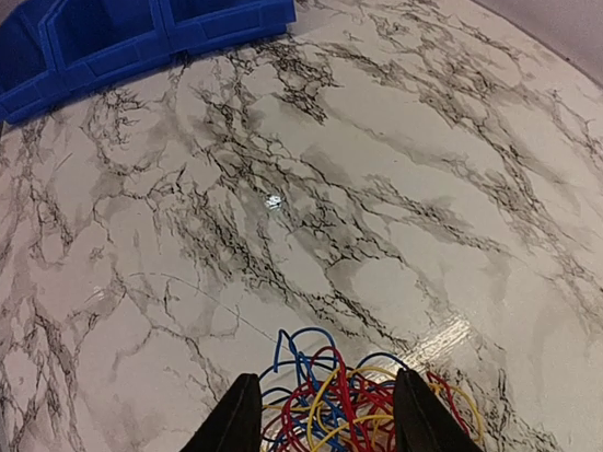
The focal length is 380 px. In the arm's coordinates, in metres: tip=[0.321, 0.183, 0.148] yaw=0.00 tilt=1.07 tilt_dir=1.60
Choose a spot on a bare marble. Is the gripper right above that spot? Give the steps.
Bare marble: pixel (473, 219)
Where the gripper would land: (339, 413)
Error right in the image: about 0.107 m
Error up in the image: about 0.134 m
Image right, in the arm's axes = (cos(yaw), sin(yaw)) = (cos(0.00), sin(0.00)) = (1.000, 0.000)
Image up, in the arm's axes = (-sin(yaw), cos(yaw)) = (0.000, 1.000)
Move = error right * image right + error up * image up = 0.107 * (1.000, 0.000) + 0.134 * (0.000, 1.000) = (0.107, 0.134) m
New position = tip + move = (0.321, 0.183) + (0.107, 0.134) = (0.428, 0.317) m
Distance to move = sqrt(0.107^2 + 0.134^2) = 0.171 m
Lined up (within 0.02 m)? 0.171 >= 0.02, so no
